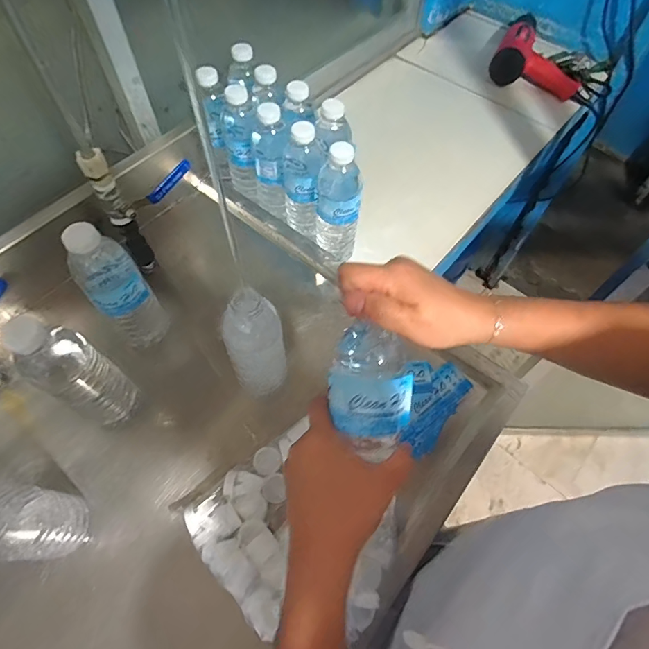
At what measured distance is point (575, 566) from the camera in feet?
0.756

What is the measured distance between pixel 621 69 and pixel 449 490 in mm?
1049

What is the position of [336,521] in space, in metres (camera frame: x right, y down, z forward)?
(0.009, 0.140, 0.297)

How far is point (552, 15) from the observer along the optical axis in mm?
991

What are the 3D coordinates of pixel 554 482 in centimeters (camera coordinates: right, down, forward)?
(71.3, 49.1, 129.8)

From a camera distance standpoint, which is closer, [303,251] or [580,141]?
[303,251]

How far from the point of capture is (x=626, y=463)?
137.5 centimetres

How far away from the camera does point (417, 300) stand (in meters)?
0.315

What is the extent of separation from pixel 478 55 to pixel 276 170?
756mm

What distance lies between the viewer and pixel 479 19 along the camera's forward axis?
3.432 feet

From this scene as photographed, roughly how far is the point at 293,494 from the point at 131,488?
0.311 meters

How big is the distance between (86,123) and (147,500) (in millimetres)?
499

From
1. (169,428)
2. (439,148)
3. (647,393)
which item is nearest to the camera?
(647,393)

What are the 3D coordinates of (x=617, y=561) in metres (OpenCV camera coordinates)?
(0.147, 0.119, 0.210)

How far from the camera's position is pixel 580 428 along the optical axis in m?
1.461

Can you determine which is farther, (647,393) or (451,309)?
(647,393)

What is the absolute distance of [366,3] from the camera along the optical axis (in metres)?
1.034

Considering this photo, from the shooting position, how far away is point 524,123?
0.872m

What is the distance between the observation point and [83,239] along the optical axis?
40.6cm

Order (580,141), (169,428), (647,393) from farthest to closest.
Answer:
(580,141)
(169,428)
(647,393)

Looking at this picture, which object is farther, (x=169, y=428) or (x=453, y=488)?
(x=169, y=428)

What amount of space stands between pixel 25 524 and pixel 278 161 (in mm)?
525

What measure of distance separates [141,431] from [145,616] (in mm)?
208
